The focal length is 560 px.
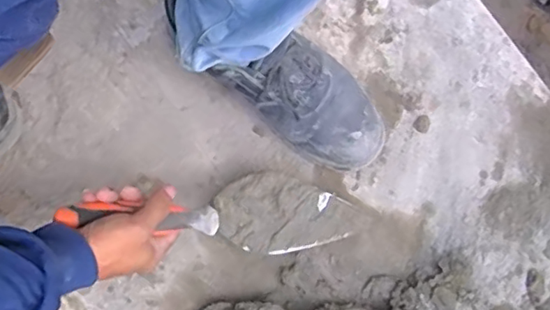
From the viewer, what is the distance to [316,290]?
628 mm

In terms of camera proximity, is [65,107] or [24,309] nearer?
[24,309]

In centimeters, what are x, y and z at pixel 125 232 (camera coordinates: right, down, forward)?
(-12.4, 6.5, 46.6)

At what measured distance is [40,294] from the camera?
1.387ft

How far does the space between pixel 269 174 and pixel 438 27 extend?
283 mm

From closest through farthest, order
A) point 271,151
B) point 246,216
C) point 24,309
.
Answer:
point 24,309 < point 246,216 < point 271,151

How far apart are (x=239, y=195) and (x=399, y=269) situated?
205 mm

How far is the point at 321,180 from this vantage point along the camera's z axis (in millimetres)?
648

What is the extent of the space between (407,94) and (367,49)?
0.235ft

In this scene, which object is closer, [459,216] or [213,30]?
[213,30]

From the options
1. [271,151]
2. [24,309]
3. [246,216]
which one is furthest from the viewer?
[271,151]

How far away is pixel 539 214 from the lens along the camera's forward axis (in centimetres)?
64.0

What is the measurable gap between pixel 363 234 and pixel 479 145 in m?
0.173

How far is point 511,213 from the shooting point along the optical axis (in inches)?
25.16

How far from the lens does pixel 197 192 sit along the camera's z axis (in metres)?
0.650

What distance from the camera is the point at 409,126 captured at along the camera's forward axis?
0.657 metres

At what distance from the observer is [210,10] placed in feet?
1.515

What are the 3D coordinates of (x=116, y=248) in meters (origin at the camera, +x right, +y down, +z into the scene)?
(-0.132, 0.078, 0.464)

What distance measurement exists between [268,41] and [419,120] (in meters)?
0.264

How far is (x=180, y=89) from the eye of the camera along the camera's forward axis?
662 mm

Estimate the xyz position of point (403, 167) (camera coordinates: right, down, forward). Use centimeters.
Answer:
(15.1, 1.4, 65.4)

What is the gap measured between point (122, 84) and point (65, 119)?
78 millimetres
